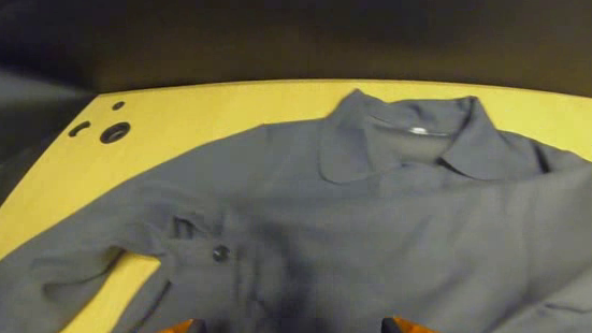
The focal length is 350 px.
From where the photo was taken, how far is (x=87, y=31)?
1.373 ft

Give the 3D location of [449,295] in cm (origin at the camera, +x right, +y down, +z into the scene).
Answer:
(12.1, 11.2, 23.1)

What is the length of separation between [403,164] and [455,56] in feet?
0.703

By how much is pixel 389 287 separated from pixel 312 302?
62mm

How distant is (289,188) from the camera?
0.349 metres

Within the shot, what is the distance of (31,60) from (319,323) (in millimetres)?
652

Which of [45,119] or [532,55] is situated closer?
[532,55]

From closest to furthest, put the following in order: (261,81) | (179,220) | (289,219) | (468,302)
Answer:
(468,302) → (179,220) → (289,219) → (261,81)

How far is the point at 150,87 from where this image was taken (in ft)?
1.825

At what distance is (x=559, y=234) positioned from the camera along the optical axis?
0.253 metres

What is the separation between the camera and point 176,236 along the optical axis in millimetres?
260

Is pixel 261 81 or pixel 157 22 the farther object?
pixel 261 81

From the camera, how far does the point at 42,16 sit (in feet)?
1.233

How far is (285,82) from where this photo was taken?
526 mm

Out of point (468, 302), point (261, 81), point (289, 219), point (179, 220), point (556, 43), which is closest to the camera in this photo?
point (468, 302)

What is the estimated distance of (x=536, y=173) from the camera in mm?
320

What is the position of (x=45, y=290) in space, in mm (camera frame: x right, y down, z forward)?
(-236, 130, 241)

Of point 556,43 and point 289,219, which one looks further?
point 556,43

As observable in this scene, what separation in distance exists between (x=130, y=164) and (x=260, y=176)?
19.2 cm

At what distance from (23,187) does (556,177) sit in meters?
0.734

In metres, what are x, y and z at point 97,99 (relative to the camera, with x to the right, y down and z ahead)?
(-0.390, -0.155, 0.588)

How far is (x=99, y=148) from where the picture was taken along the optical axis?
0.464m

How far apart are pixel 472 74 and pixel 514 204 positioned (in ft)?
0.843
